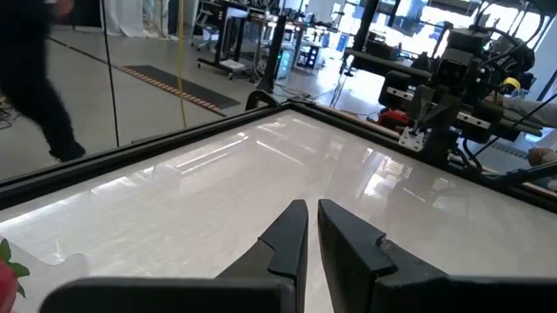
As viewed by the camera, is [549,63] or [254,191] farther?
[549,63]

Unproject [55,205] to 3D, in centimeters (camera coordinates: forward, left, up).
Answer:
(30.5, 22.1, -4.8)

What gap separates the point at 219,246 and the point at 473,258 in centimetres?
32.9

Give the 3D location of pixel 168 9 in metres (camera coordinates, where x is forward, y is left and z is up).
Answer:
(5.385, 1.905, 2.547)

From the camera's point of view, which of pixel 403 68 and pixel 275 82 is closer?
pixel 403 68

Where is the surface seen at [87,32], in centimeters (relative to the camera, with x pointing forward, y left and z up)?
(462.1, 283.9, 183.6)

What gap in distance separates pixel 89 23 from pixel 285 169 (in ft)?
17.178

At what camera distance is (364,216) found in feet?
1.389

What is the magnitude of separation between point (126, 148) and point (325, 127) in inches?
17.62

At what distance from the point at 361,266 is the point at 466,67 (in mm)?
525

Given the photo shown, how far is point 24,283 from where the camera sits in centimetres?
22.7

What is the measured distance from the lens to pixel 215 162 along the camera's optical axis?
0.459m

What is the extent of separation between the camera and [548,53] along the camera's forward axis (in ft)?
13.180

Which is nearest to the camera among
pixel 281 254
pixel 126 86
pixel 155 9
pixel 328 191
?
pixel 281 254

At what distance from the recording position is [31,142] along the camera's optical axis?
1.890 metres

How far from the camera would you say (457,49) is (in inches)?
19.35

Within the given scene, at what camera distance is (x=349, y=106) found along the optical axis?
12.352ft

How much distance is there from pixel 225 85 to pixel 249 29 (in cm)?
122.6

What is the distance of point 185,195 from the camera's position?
370 mm

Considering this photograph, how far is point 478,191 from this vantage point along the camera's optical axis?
1.981 feet

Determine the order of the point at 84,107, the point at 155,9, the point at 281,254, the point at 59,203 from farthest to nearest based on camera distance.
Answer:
the point at 155,9, the point at 84,107, the point at 59,203, the point at 281,254

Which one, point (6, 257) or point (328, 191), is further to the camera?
point (328, 191)

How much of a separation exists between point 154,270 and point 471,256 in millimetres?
387
